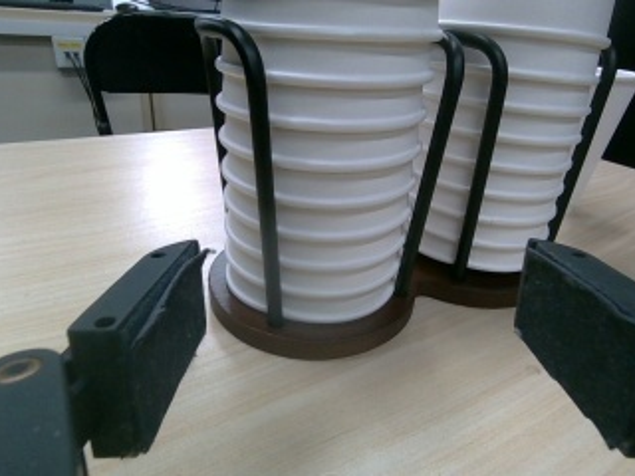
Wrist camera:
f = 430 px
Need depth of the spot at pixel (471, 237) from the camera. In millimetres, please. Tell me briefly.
Seen from the camera, the spot at pixel (471, 237) lies at a depth of 216 mm.
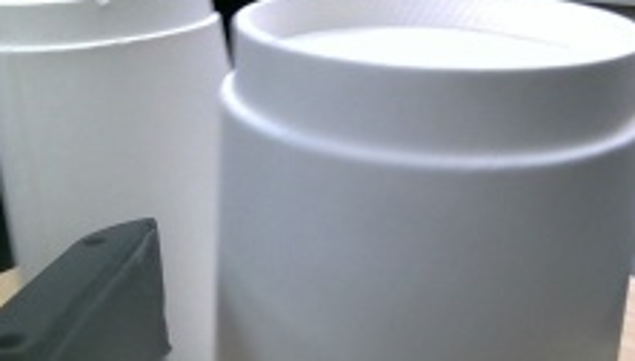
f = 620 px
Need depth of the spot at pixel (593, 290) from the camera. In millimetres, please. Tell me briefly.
Seen from the camera, the spot at pixel (593, 290) lies at a depth of 88 mm.
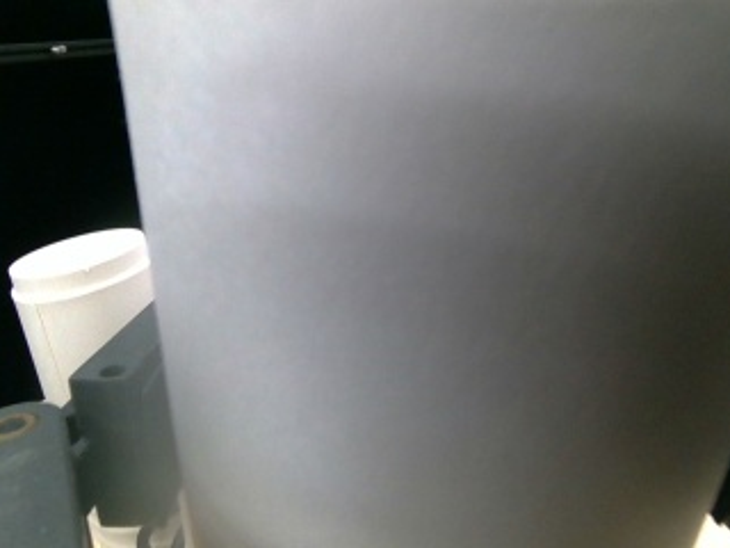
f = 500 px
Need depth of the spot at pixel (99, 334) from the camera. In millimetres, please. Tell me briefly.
Seen from the camera, the spot at pixel (99, 334) lies at a depth of 221 mm.
